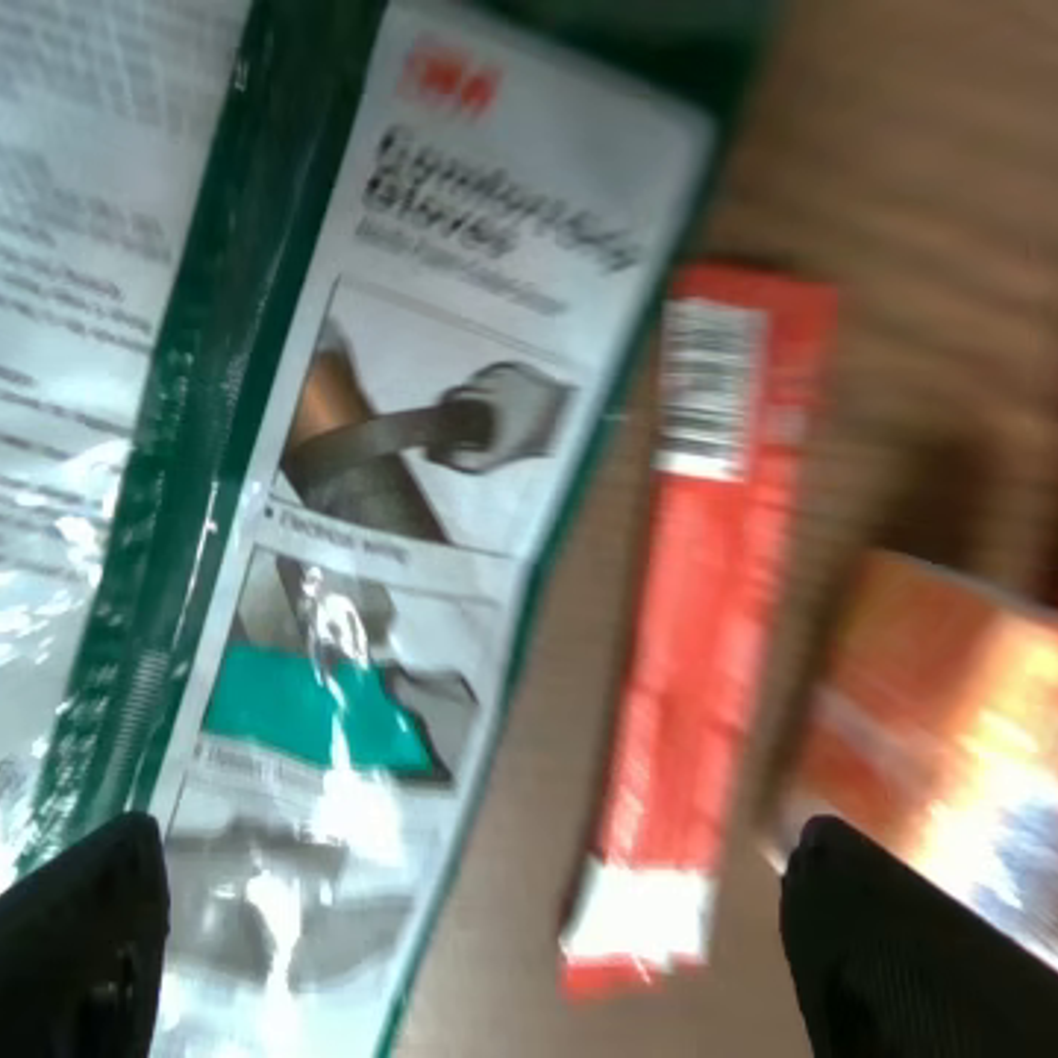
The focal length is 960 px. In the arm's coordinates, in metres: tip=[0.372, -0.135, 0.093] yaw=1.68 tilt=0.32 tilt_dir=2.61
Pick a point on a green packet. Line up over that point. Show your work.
Green packet: pixel (263, 239)
Going straight down, the gripper lands at: (376, 627)
Gap right in the image: about -0.018 m
Gap up in the image: about 0.066 m
Image right, in the arm's axes = (cos(yaw), sin(yaw)) = (cos(1.68), sin(1.68)) = (-0.109, 0.994)
Image up, in the arm's axes = (-sin(yaw), cos(yaw)) = (-0.994, -0.109)
Move = gap right * image right + gap up * image up = -0.018 * (-0.109, 0.994) + 0.066 * (-0.994, -0.109) = (-0.064, -0.025) m
New position = tip + move = (0.372, -0.135) + (-0.064, -0.025) = (0.308, -0.160) m
Distance to move = sqrt((-0.064)^2 + (-0.025)^2) = 0.069 m
Lined up already (within 0.02 m)? 0.069 >= 0.02, so no
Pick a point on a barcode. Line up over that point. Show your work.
Barcode: pixel (712, 333)
Going straight down, the gripper lands at: (376, 627)
Gap right in the image: about 0.065 m
Gap up in the image: about 0.052 m
Image right, in the arm's axes = (cos(yaw), sin(yaw)) = (cos(1.68), sin(1.68)) = (-0.109, 0.994)
Image up, in the arm's axes = (-sin(yaw), cos(yaw)) = (-0.994, -0.109)
Move = gap right * image right + gap up * image up = 0.065 * (-0.109, 0.994) + 0.052 * (-0.994, -0.109) = (-0.059, 0.059) m
New position = tip + move = (0.372, -0.135) + (-0.059, 0.059) = (0.313, -0.076) m
Distance to move = sqrt((-0.059)^2 + 0.059^2) = 0.083 m
Lined up already (within 0.02 m)? 0.083 >= 0.02, so no
